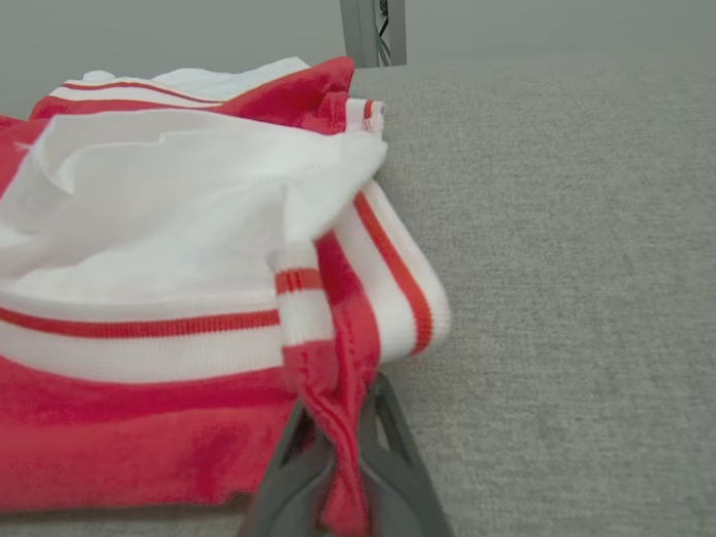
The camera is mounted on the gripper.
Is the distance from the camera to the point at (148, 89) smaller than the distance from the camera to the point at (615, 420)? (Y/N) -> N
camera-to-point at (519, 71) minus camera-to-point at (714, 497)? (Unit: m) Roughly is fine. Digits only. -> 0.19
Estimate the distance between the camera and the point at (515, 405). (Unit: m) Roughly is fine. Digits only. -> 0.11
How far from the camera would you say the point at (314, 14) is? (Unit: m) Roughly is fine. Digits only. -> 0.58
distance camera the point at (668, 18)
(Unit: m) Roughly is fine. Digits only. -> 0.55
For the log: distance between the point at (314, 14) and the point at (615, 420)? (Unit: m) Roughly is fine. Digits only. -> 0.57
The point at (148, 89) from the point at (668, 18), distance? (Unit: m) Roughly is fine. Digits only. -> 0.54
